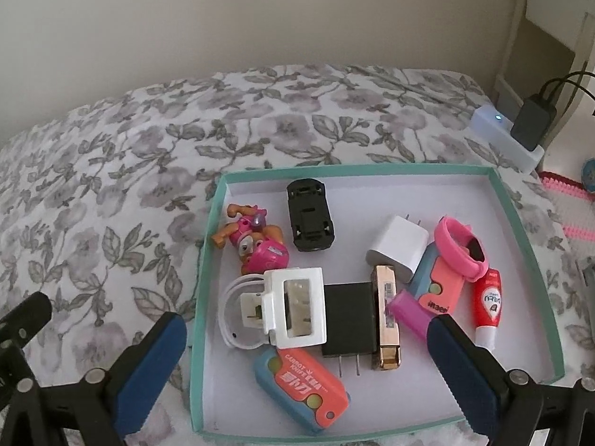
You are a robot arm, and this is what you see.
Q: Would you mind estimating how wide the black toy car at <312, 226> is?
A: About 3.4 cm.
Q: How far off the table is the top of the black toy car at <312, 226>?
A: It reaches 2.9 cm.
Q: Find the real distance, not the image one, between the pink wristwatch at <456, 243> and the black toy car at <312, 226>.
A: I'd say 12.1 cm.
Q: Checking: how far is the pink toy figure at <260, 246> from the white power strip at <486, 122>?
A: About 34.8 cm, straight-line.
